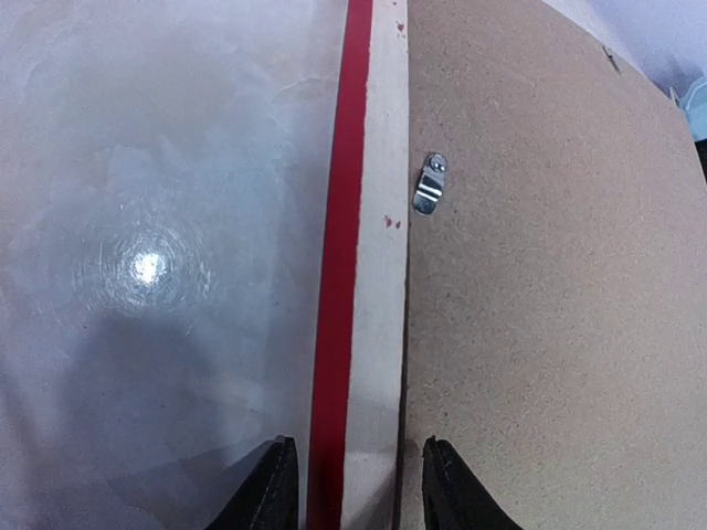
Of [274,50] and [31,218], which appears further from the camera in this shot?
[274,50]

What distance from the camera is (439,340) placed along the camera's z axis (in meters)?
0.123

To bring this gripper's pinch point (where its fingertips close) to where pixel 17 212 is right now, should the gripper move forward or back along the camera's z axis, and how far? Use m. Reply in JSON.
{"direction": "back", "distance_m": 0.023}

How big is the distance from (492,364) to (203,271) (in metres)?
0.100

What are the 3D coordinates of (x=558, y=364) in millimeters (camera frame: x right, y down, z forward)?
(84, 41, 142)

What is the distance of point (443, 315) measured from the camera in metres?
0.126

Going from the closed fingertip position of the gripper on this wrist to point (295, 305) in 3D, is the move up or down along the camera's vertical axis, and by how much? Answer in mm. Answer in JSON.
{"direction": "up", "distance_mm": 40}

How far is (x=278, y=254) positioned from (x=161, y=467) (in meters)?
0.065

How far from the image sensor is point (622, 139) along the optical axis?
20.7 centimetres

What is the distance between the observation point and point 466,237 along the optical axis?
13.7cm

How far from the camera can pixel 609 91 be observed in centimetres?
22.0

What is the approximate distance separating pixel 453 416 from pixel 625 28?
58.8cm

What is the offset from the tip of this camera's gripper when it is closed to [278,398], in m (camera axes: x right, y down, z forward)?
(-0.021, -0.015, 0.005)

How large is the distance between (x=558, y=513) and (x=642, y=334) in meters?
0.106

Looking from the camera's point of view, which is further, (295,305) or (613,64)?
(613,64)

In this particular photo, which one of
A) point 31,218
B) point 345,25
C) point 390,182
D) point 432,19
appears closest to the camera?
point 31,218

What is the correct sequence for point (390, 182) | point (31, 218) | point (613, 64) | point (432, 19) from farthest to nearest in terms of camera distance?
point (613, 64) > point (432, 19) > point (390, 182) > point (31, 218)

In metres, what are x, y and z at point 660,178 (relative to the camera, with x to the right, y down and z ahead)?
(0.223, -0.064, 0.219)

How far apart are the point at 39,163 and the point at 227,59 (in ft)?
0.212

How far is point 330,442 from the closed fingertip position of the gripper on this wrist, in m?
0.010

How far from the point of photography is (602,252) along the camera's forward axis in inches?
6.66

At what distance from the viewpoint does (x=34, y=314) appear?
0.233ft

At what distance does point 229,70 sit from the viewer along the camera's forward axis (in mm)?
106

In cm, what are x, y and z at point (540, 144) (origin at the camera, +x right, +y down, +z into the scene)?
(9.0, -5.9, 16.8)

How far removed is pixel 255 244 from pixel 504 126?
12.5 centimetres

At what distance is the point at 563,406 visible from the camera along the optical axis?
139mm

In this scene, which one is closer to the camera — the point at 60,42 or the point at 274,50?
the point at 60,42
